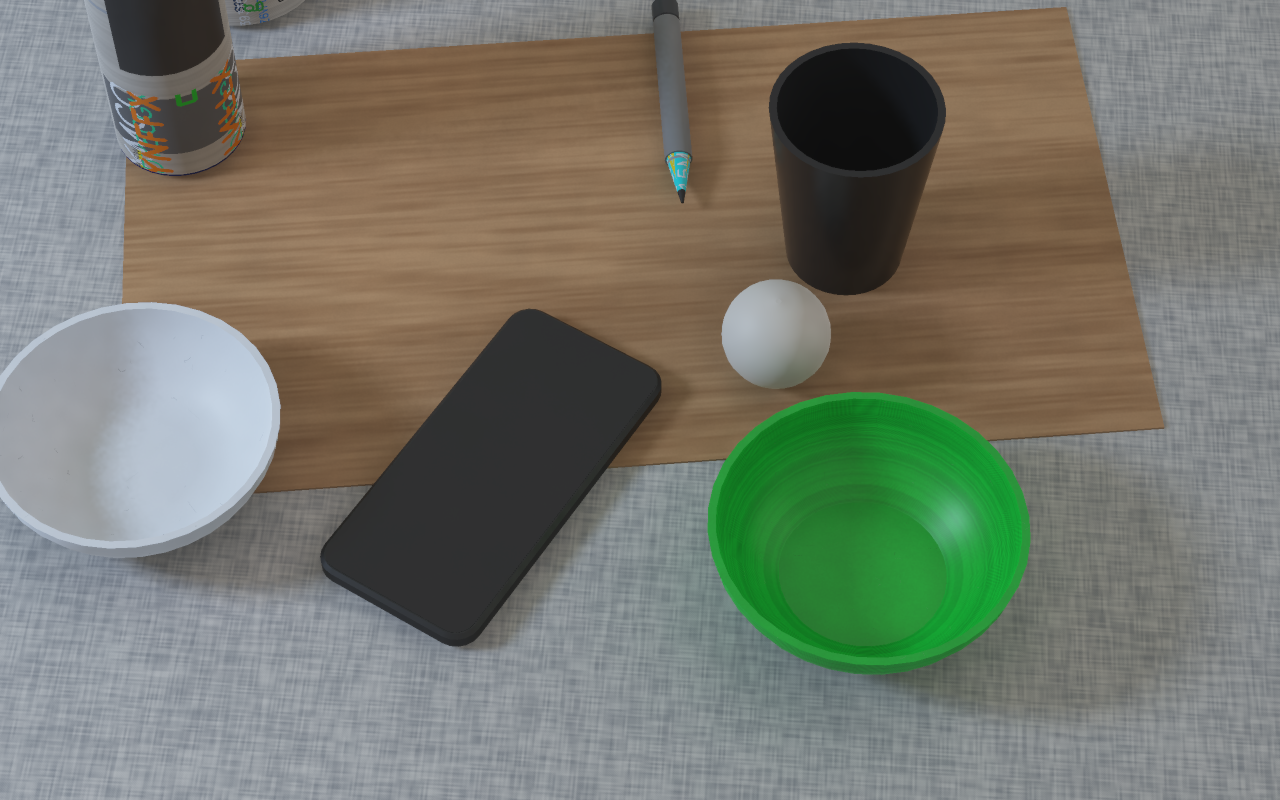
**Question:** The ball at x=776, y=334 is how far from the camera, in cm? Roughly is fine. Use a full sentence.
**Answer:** Relative to the camera, the ball at x=776, y=334 sits at a depth of 104 centimeters.

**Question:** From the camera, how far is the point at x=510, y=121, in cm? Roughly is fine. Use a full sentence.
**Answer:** The estimated depth of the point at x=510, y=121 from the camera is 115 centimeters.

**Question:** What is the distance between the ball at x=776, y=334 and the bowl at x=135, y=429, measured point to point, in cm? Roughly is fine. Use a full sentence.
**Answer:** The bowl at x=135, y=429 lies at a distance from the ball at x=776, y=334 of about 25 centimeters.

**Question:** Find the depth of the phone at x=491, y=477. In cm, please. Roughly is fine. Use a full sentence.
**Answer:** The distance from the camera to the phone at x=491, y=477 comes out to 104 centimeters.

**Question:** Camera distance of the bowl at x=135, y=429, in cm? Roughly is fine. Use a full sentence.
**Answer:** The bowl at x=135, y=429 lies at roughly 106 centimeters from the camera.

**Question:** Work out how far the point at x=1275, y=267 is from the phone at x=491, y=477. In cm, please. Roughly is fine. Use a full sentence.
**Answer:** In the real scene, the point at x=1275, y=267 and the phone at x=491, y=477 are separated by 33 centimeters, point to point.

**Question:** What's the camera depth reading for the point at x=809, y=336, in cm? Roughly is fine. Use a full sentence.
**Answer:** The distance from the camera to the point at x=809, y=336 is 104 centimeters.

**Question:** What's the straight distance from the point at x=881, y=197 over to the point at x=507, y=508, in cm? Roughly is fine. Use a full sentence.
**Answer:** Measured point to point, the point at x=881, y=197 and the point at x=507, y=508 are 18 centimeters apart.

